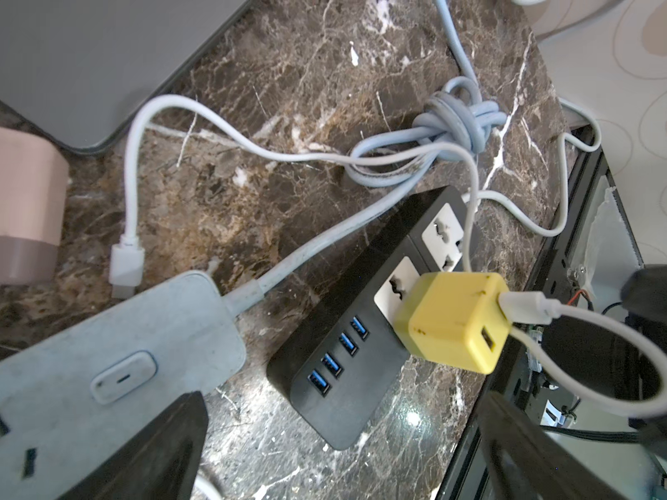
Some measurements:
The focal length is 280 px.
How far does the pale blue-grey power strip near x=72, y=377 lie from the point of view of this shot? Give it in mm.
Approximately 91 mm.
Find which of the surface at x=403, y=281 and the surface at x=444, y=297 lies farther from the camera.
The more distant is the surface at x=403, y=281.
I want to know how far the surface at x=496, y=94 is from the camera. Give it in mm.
I'd say 272 mm.
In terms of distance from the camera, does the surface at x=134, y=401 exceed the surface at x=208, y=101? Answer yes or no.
no
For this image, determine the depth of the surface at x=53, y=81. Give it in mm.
Around 103 mm.
